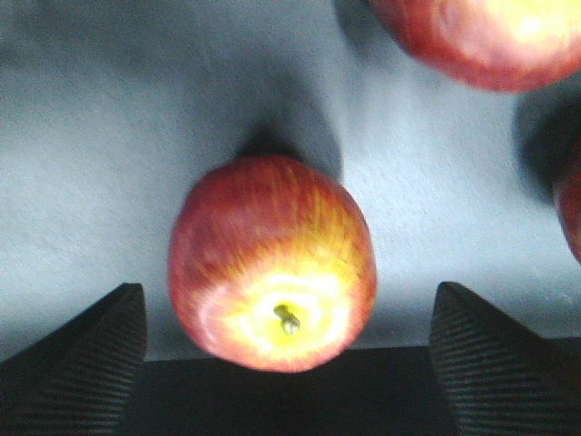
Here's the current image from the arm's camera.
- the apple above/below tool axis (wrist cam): up 8 millimetres
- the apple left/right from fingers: left 8 millimetres
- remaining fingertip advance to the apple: 20 millimetres
